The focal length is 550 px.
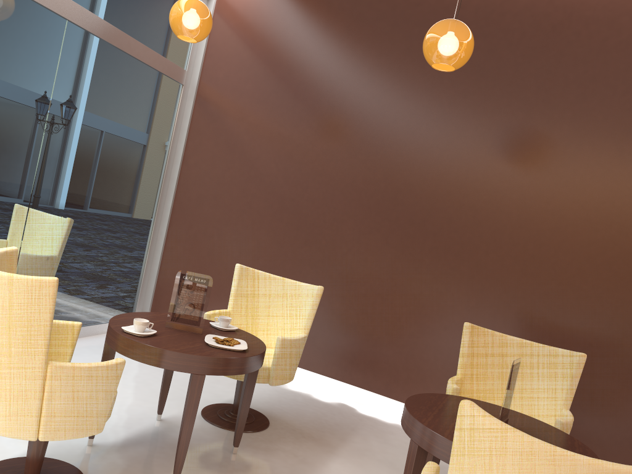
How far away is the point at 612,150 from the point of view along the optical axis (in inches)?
159

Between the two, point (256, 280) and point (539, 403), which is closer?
point (539, 403)

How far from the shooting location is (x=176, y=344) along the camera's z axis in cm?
278

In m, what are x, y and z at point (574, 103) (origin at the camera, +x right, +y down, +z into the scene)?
(1.99, -1.03, 4.21)

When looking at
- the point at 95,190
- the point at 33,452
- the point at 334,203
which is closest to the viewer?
the point at 33,452

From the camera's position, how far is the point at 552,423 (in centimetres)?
328

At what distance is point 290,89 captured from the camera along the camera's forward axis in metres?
5.23

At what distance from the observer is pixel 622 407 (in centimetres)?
383

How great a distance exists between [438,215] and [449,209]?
11cm

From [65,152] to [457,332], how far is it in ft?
11.3

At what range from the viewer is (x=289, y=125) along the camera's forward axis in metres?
5.21

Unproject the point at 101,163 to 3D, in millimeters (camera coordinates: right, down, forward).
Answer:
(-1817, -620, 4638)

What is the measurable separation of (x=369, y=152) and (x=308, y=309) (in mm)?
1773

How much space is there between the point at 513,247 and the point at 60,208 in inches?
141

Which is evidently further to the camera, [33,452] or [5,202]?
[5,202]

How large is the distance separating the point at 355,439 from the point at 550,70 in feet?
10.5

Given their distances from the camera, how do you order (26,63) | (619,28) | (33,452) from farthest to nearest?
(619,28) > (26,63) > (33,452)

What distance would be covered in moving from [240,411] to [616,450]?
2658 mm

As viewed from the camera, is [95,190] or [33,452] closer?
[33,452]

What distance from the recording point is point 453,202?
459cm

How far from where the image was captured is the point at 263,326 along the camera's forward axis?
4.07 meters

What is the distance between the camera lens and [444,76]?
470cm

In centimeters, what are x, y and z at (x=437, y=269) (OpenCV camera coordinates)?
(102, 27, 461)
